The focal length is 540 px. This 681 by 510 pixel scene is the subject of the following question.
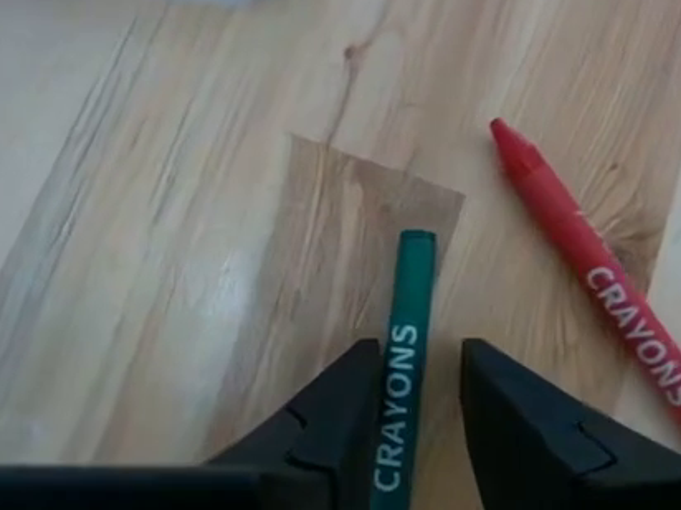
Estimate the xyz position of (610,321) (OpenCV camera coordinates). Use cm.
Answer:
(4.8, 1.2, 9.3)

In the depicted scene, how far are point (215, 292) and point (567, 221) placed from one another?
6.4 centimetres

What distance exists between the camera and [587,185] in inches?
3.80

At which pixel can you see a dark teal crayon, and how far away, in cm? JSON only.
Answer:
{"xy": [404, 360], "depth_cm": 8.9}

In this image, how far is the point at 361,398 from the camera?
3.01 inches

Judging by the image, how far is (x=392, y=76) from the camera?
10.1 cm

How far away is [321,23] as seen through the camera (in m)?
0.103

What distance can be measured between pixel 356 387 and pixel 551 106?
0.063 m

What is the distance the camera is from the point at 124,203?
0.100m

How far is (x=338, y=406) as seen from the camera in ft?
0.243

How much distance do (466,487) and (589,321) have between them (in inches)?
1.45

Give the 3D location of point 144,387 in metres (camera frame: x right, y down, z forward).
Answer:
(-0.034, 0.023, 0.096)

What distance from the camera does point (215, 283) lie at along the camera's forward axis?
9.7cm

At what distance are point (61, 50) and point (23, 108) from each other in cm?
1.3

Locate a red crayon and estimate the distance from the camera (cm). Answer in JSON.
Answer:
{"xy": [610, 304], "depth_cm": 9.1}

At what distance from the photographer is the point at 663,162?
0.096 meters
